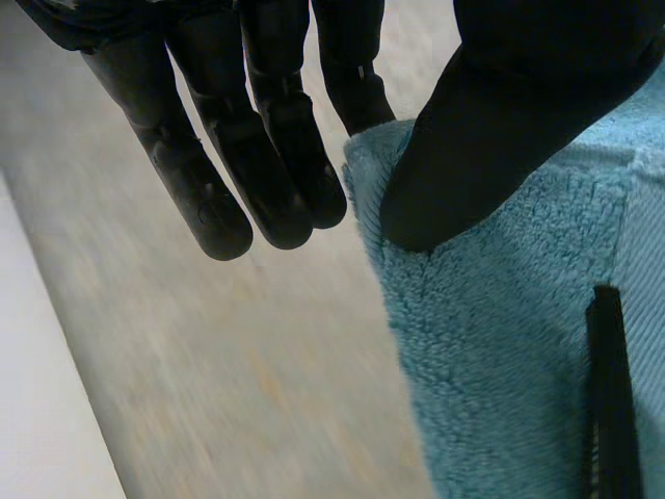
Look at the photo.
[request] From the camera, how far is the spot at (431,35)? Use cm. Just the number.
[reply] 75.7
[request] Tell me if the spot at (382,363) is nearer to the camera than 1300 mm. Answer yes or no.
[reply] Yes
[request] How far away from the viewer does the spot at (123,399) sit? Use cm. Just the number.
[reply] 56.3
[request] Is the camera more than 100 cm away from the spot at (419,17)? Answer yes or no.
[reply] No
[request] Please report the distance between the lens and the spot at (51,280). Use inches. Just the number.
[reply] 25.6
